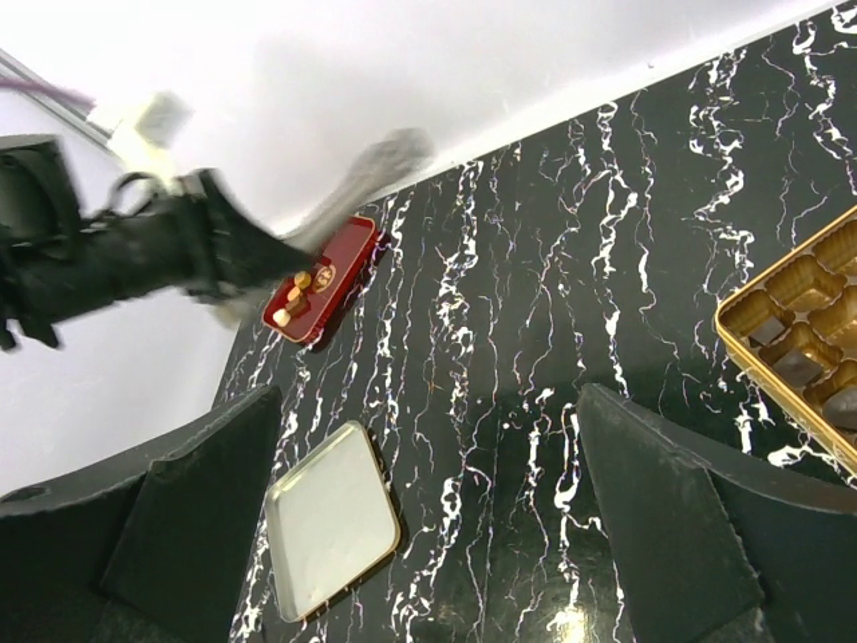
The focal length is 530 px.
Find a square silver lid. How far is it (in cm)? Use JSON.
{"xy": [332, 520], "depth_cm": 64.4}
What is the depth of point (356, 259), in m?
0.845
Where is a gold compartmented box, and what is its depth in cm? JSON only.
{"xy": [804, 328], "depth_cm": 41.0}
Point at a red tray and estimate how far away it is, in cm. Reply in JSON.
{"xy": [338, 275], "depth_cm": 88.9}
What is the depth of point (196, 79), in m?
0.795
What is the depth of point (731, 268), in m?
0.500
